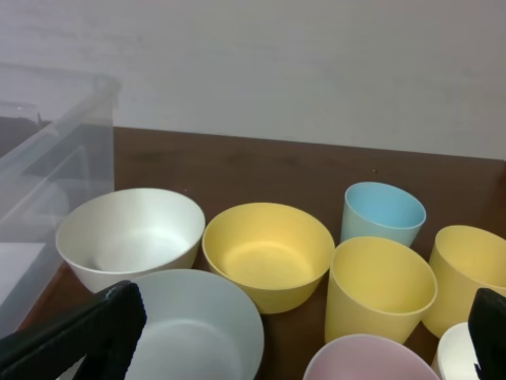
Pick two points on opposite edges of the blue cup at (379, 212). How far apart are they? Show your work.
Physical span ≈ 7.5 cm
Endpoints: (344, 211), (425, 215)
Span in the image = sqrt((425 - 344)^2 + (215 - 211)^2) = 81 px
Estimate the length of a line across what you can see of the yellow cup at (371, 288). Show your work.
Physical span ≈ 7.4 cm
Endpoints: (328, 288), (437, 290)
Span in the image = sqrt((437 - 328)^2 + (290 - 288)^2) = 109 px
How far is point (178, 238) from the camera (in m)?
0.345
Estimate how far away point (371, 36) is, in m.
0.534
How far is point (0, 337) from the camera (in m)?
0.241
